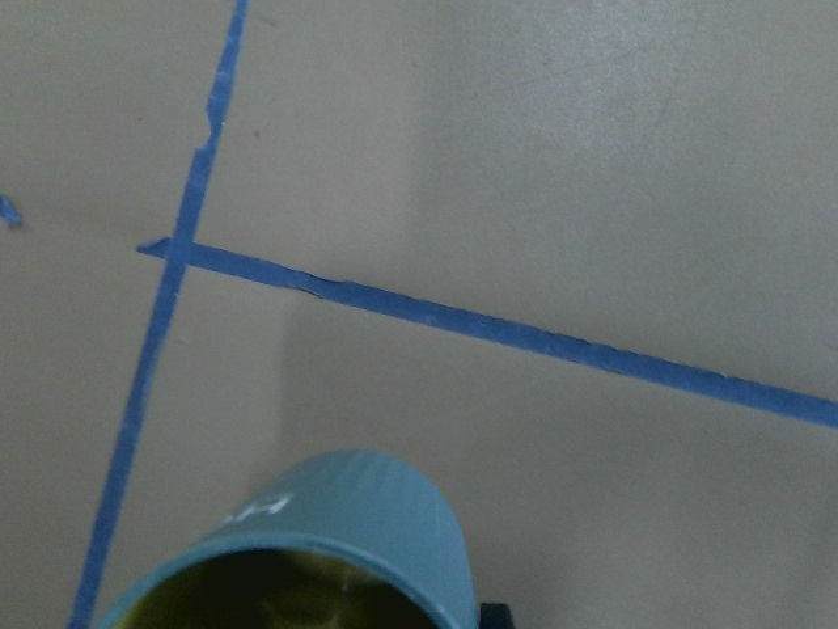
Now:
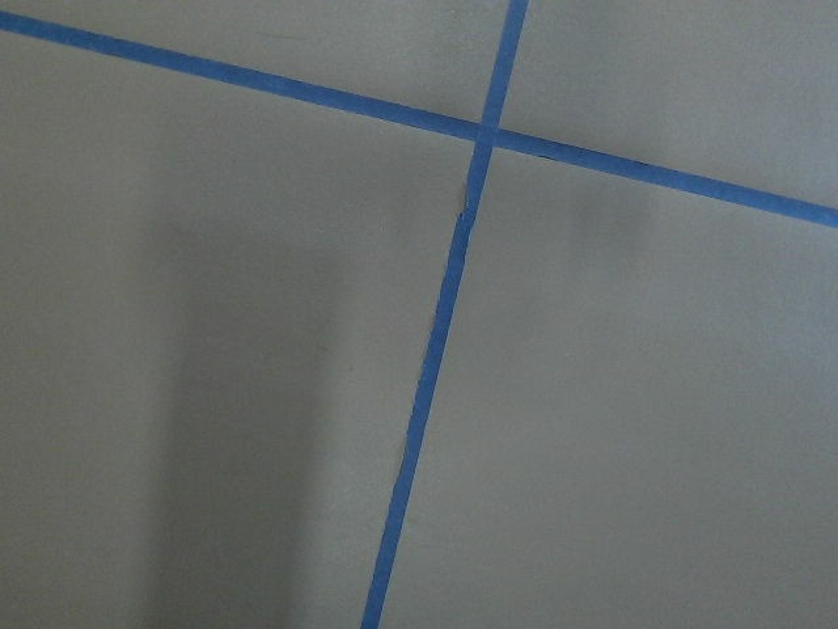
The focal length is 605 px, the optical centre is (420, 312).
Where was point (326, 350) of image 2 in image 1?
out of view
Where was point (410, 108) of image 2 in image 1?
out of view
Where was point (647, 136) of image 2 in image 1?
out of view
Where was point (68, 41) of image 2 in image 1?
[549, 350]
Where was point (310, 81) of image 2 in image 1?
out of view
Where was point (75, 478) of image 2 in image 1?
out of view
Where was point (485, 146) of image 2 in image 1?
out of view
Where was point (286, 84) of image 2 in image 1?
out of view
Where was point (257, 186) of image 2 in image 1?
[821, 564]
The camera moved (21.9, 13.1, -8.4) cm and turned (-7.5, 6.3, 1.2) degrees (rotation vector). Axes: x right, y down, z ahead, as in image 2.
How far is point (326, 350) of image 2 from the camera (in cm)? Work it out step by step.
Match in image 1: out of view, so can't triangulate
Depth by eye: about 34.6 cm
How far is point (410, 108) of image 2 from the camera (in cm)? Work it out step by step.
Match in image 1: out of view, so can't triangulate
Depth by eye: about 33.6 cm
